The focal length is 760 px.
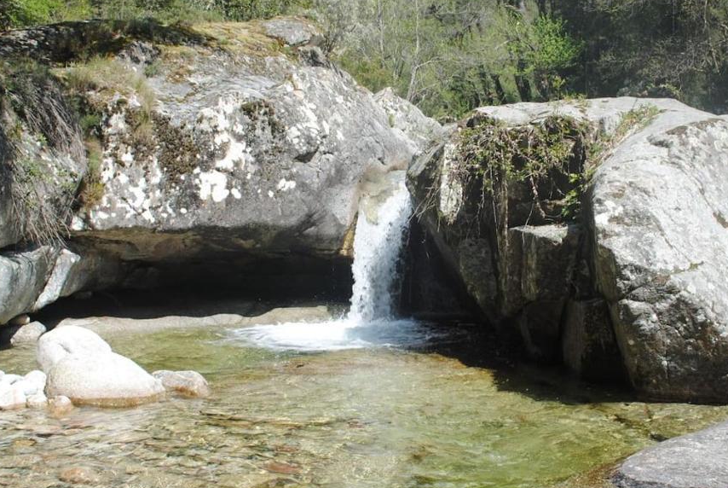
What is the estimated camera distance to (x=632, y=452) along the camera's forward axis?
17.9 feet

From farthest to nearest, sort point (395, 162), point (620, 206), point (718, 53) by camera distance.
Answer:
point (718, 53) → point (395, 162) → point (620, 206)

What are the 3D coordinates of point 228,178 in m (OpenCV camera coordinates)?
(-1.92, -0.94, 10.85)

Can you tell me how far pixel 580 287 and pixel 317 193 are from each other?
190 inches

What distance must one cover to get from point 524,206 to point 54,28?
7577mm

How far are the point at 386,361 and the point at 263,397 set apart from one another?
81.9 inches

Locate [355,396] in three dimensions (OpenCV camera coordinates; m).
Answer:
(-0.07, 1.46, 7.39)

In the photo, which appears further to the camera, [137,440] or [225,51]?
[225,51]

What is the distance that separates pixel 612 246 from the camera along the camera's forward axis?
258 inches

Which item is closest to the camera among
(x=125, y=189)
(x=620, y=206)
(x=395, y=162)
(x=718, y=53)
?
(x=620, y=206)

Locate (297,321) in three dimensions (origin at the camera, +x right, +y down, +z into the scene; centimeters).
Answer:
(-104, 121, 1212)

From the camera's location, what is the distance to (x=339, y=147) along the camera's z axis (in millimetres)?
11736

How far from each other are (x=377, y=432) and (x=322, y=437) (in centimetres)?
46

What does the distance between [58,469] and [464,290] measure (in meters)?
7.37

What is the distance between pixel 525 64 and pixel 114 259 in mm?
21856

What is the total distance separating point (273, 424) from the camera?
6.41 meters

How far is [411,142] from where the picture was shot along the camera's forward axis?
1482 cm

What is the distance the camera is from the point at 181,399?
723 centimetres

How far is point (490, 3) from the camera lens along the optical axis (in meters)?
30.6

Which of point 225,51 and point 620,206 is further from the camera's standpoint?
point 225,51

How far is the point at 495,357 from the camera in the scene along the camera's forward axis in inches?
358

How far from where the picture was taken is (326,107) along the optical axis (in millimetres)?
11848

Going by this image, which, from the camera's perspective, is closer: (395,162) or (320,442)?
(320,442)
